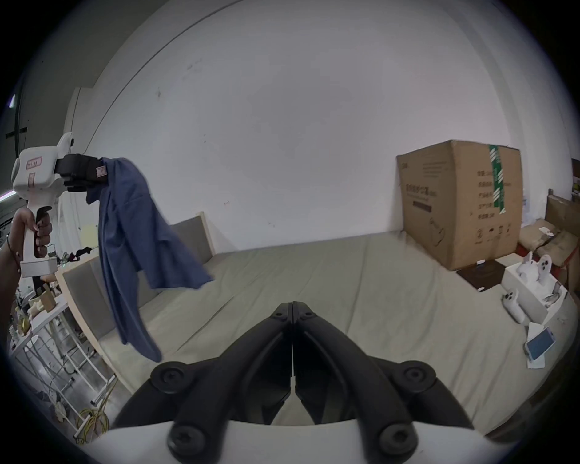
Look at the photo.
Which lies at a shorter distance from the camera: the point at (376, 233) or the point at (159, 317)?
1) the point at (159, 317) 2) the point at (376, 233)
1
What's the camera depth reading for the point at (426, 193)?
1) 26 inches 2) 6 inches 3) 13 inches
1
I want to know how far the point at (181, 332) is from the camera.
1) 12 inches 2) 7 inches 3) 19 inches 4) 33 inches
3
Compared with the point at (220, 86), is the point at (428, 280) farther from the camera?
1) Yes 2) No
2
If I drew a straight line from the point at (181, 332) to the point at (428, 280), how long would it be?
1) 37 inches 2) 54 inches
1
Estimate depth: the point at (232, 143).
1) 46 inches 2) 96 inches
1
